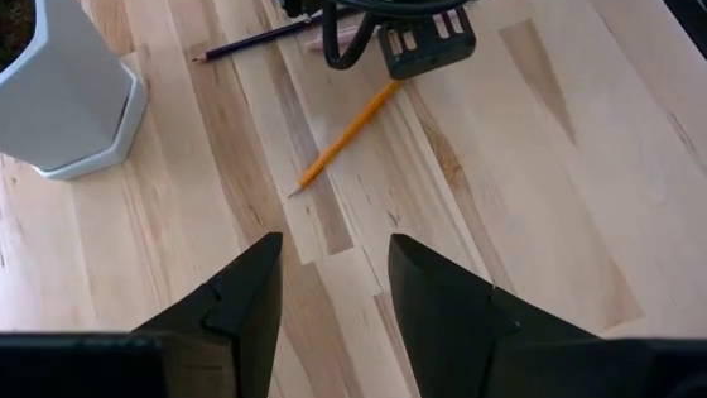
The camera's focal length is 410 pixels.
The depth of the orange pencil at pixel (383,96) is 14.0 in.
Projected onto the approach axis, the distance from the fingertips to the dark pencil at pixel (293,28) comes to 12.2 in.
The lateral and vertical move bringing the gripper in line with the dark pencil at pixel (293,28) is 0.9 in to the left and 2.4 in up.
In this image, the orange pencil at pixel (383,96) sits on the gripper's right.
